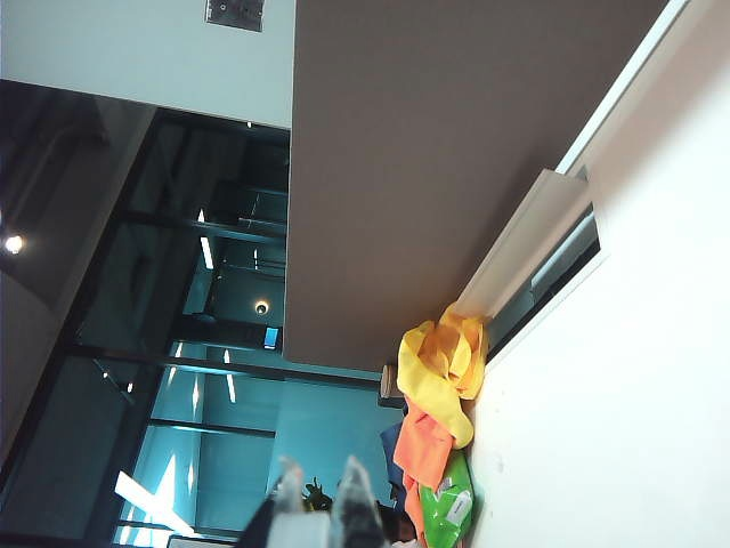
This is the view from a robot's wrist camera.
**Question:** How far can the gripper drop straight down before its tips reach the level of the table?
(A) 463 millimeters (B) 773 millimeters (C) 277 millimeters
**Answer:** C

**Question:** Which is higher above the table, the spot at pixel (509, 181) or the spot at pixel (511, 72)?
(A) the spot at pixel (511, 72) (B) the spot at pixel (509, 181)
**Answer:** A

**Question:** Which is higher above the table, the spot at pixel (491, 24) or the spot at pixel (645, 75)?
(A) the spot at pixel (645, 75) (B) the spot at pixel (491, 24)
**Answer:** B

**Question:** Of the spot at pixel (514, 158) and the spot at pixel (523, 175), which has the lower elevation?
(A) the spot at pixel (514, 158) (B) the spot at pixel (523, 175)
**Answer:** B

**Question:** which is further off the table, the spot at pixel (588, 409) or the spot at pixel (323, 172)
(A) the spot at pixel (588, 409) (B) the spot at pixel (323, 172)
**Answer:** B

